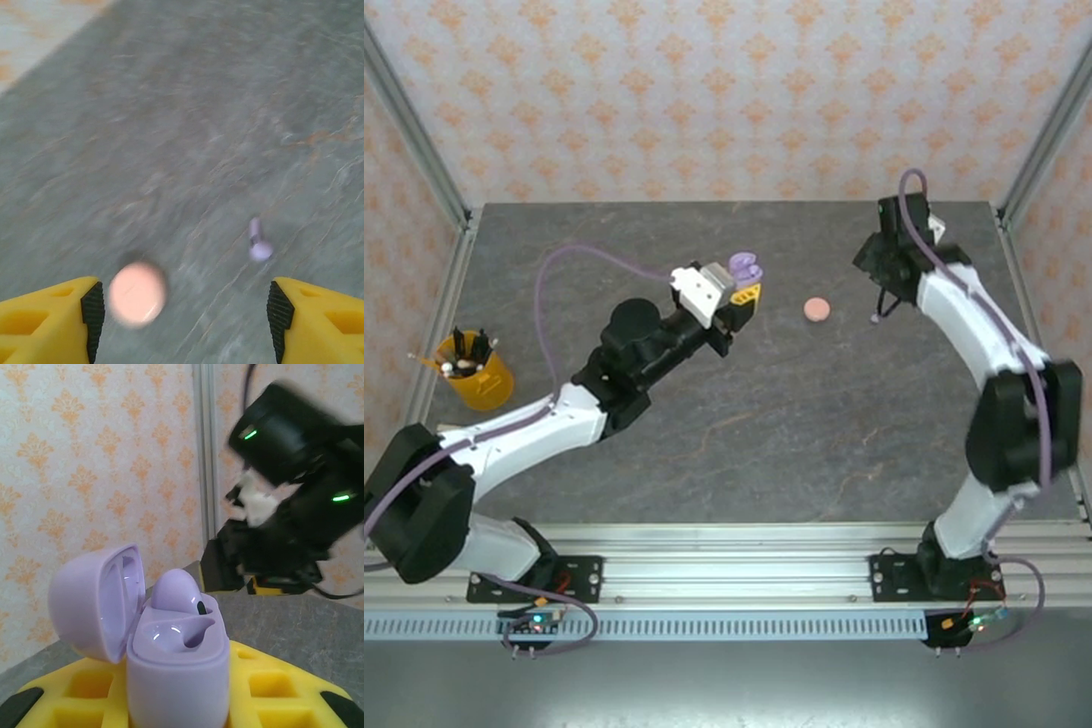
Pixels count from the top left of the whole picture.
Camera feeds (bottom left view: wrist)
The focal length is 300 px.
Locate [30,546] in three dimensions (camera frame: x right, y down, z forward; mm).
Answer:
(-258, 1, 499)

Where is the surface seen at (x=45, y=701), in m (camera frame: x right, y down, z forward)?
(-0.027, 0.030, 0.057)

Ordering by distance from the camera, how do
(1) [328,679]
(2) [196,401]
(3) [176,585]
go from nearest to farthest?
(3) [176,585] → (1) [328,679] → (2) [196,401]

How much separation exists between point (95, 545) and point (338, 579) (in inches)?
20.77

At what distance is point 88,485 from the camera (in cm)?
55.8

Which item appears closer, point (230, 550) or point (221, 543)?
point (230, 550)

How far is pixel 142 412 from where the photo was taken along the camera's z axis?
0.613m

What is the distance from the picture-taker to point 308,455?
218 mm

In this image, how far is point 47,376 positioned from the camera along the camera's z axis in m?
0.464

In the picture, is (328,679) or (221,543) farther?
(328,679)

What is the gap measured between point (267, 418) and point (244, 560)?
12.4cm

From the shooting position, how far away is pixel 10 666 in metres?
0.513

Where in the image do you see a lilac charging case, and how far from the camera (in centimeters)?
(177, 667), 4.9 centimeters

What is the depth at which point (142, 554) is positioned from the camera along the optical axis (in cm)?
69.5

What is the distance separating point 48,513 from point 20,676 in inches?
10.95

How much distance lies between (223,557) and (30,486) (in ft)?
1.158

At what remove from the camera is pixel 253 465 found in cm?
24.2

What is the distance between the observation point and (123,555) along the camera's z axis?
3.06 inches
